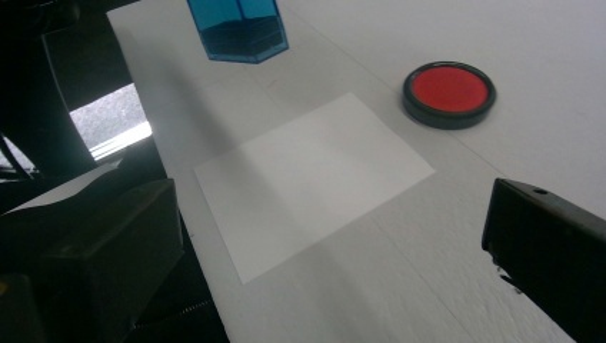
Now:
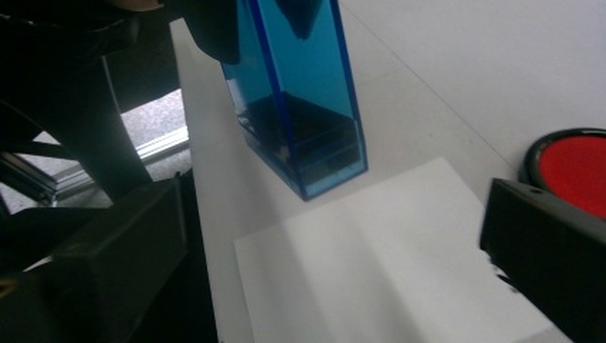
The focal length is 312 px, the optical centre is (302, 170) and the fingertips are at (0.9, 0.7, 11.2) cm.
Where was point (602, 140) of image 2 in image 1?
[450, 68]
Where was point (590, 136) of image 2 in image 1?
[442, 67]
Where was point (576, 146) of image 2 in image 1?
[434, 74]
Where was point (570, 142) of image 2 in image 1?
[430, 71]
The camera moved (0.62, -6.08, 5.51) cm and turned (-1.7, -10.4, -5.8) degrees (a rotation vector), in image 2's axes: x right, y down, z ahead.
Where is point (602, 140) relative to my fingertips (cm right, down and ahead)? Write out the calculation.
Match in image 1: (450, 68)
Lens distortion: small
With the camera's turn undone = (450, 68) rotated by (1.7, 10.4, 5.8) degrees = (541, 66)
Disparity in y = 66 − 140 = -74 px
Pixels from centre = 66 − 170 = -104 px
Depth = (focal length × move down − pixels from centre × move ahead) ÷ disparity = (312 × (-6.08) − (-104) × 5.51) ÷ (-74) = (-1896.96 − (-573.04)) ÷ (-74) = -1323.92 ÷ (-74) = 17.9 cm
Right of the camera ≈ 17.4 cm
Down from the camera ≈ -1.8 cm
Offset = (right, down, depth) − fingertips = (17.4, -1.8, 17.9) − (0.9, 0.7, 11.2) = (16.5, -2.5, 6.7) cm
Between the fingers? no
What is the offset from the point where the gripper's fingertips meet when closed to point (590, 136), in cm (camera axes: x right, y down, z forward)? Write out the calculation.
Match in image 1: (442, 67)
Lens distortion: small
With the camera's turn undone = (442, 67) rotated by (1.7, 10.4, 5.8) degrees = (531, 64)
Disparity in y = 64 − 136 = -72 px
Pixels from centre = 64 − 170 = -106 px
Depth = (focal length × move down − pixels from centre × move ahead) ÷ disparity = (312 × (-6.08) − (-106) × 5.51) ÷ (-72) = (-1896.96 − (-584.06)) ÷ (-72) = -1312.9 ÷ (-72) = 18.2 cm
Right of the camera ≈ 17.0 cm
Down from the camera ≈ -2.0 cm
Offset = (right, down, depth) − fingertips = (17.0, -2.0, 18.2) − (0.9, 0.7, 11.2) = (16.1, -2.7, 7.0) cm
Between the fingers? no
